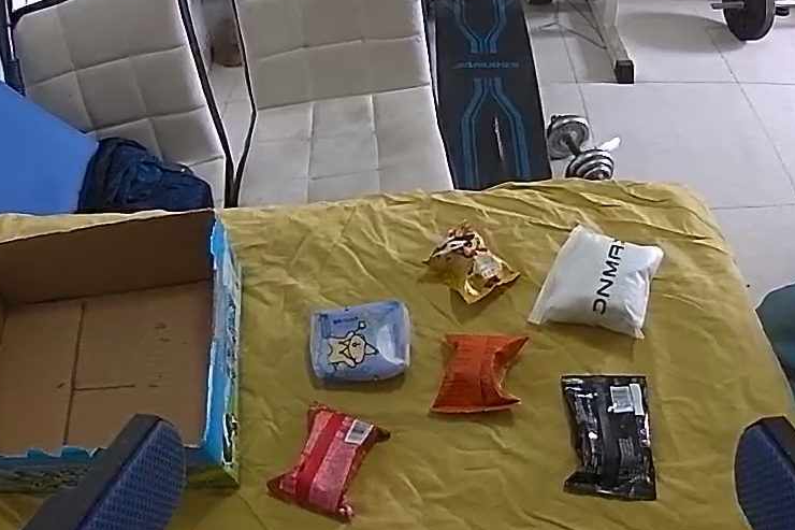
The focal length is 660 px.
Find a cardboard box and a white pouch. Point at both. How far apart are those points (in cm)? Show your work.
Cardboard box: at (67, 333), depth ≈ 64.7 cm
White pouch: at (598, 280), depth ≈ 63.5 cm
Offset in the image plane ≈ 58.1 cm
Depth offset = 64.7 − 63.5 = 1.2 cm
Distance = √(offset in the image plane² + depth offset²) = √(58.1² + 1.2²) = 58.1 cm
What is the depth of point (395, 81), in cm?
138.4
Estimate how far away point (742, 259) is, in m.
1.60
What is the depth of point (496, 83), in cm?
182.4
